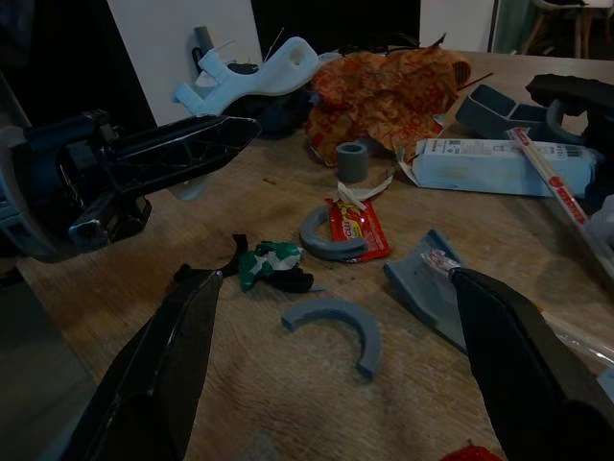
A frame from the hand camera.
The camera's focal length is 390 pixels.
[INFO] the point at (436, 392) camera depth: 18.8 centimeters
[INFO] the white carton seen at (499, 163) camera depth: 30.7 centimeters
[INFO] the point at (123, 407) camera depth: 6.2 centimeters
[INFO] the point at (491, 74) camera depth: 51.2 centimeters
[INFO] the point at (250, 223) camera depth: 32.4 centimeters
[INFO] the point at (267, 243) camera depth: 26.8 centimeters
